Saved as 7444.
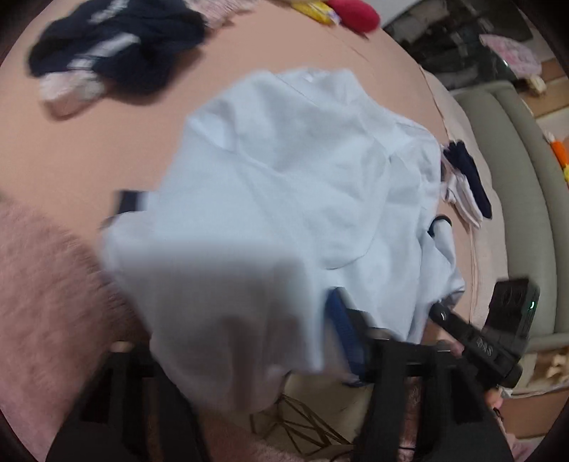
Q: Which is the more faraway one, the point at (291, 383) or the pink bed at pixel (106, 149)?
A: The point at (291, 383)
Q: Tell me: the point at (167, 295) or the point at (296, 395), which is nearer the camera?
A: The point at (167, 295)
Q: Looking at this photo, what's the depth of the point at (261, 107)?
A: 16.4 cm
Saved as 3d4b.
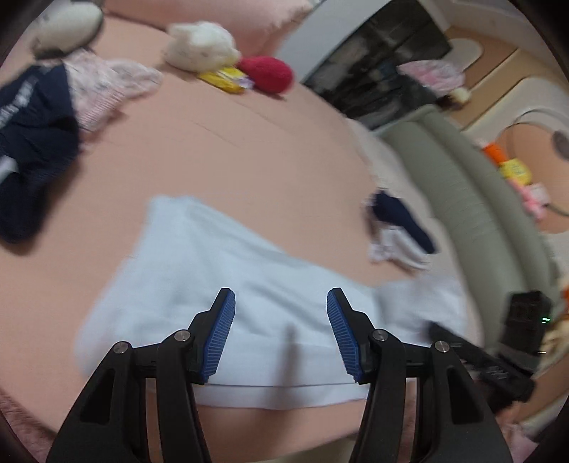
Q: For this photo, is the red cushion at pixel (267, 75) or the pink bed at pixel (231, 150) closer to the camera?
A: The pink bed
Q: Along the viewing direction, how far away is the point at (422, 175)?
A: 105.5 cm
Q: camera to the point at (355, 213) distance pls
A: 45.9 cm
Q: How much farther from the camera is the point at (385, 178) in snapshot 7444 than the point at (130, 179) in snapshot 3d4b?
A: 4.5 cm
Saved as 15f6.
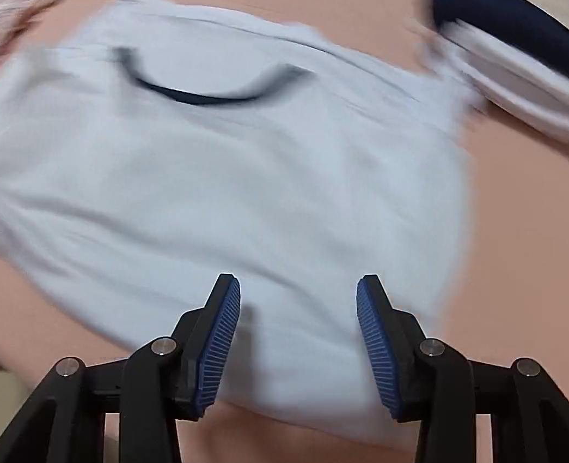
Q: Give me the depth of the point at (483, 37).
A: 21.2 cm
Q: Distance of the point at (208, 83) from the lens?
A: 21.3 cm
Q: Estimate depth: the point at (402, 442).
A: 13.5 cm
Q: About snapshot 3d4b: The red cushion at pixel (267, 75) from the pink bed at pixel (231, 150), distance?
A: 36.6 cm
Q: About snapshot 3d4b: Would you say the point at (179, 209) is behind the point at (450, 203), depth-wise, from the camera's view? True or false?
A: False
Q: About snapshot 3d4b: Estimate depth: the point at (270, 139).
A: 39.0 cm
